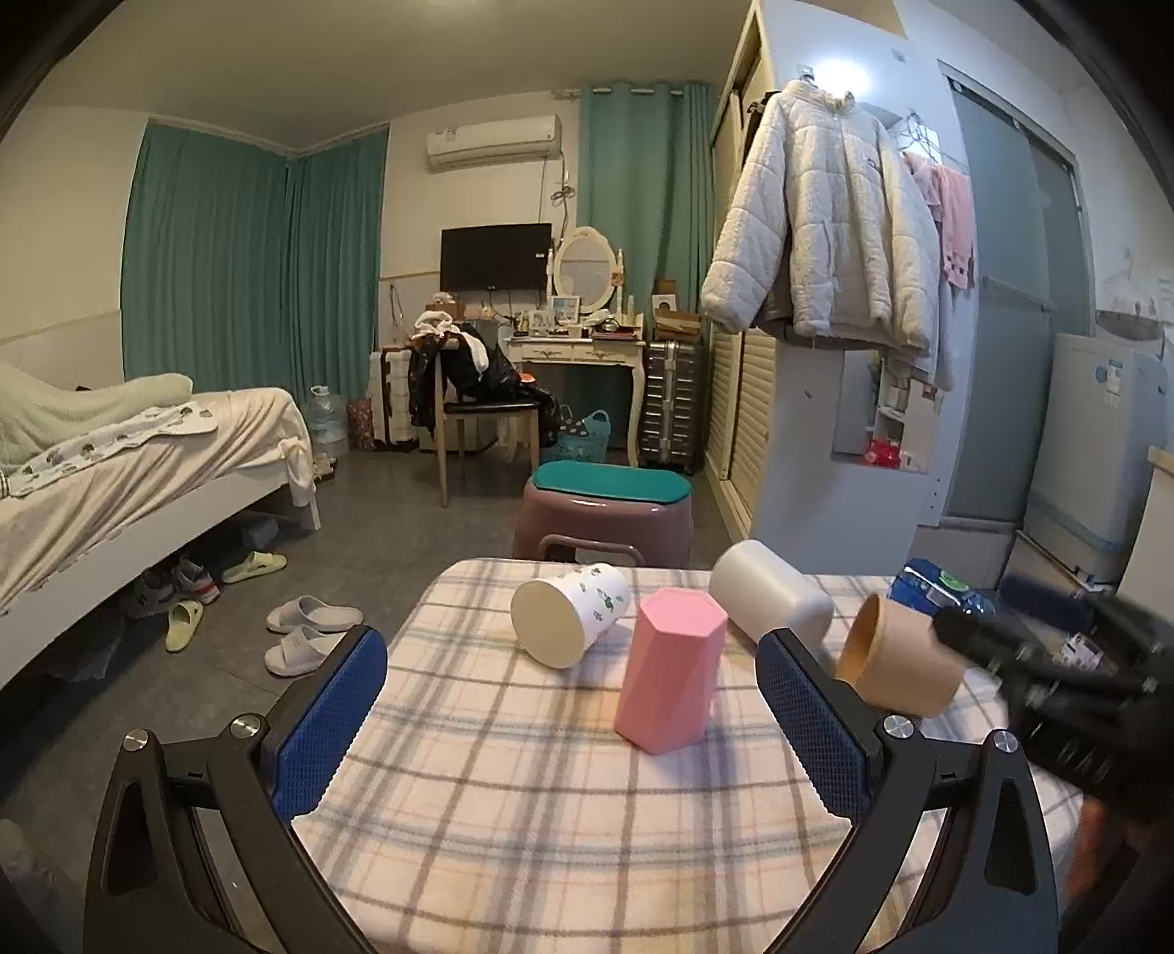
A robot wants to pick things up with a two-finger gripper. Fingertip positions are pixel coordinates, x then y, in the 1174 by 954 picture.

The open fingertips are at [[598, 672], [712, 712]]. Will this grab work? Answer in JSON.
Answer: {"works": false, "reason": "slips"}

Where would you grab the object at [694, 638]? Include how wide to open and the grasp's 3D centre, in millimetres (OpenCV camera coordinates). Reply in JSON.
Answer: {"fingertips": [[614, 644], [736, 665]], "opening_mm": 76, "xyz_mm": [63, 92, 255]}

